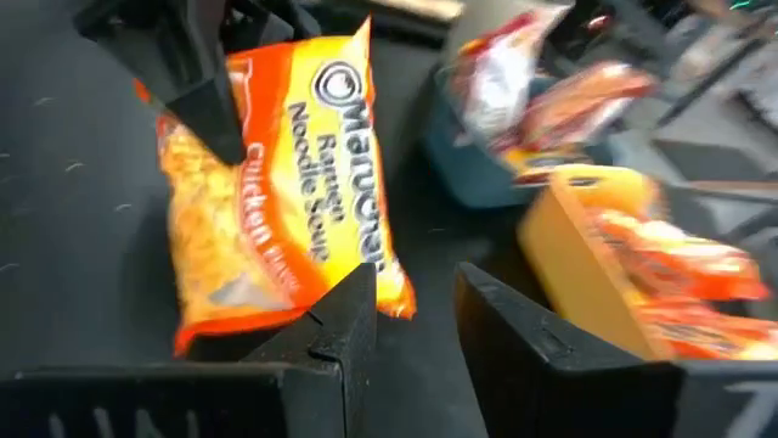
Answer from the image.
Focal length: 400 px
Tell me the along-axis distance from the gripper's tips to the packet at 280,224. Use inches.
2.9in or so.
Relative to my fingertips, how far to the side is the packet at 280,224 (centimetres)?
Roughly 5.9cm to the left for the packet at 280,224.
